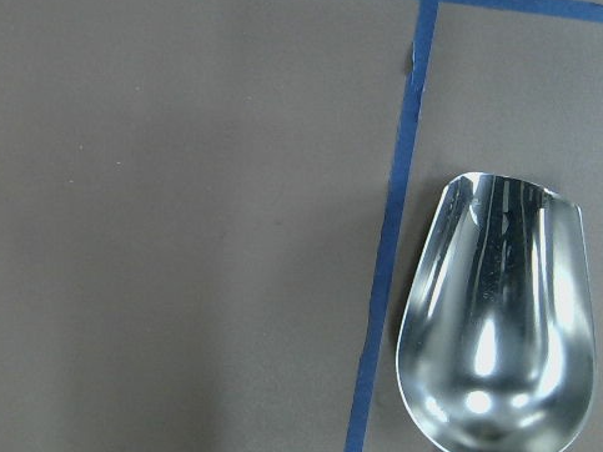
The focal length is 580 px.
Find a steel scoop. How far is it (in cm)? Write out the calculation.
Position in the image: (496, 352)
Opposite edges: (397, 347), (593, 347)
Span in the image = 593 - 397 = 196 px
Physical span ≈ 9.8 cm
Depth = focal length × physical span / span in the image = 580 × 9.8 / 196 = 29.0 cm
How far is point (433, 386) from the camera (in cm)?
30.6
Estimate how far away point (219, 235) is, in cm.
32.9
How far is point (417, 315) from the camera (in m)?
0.309
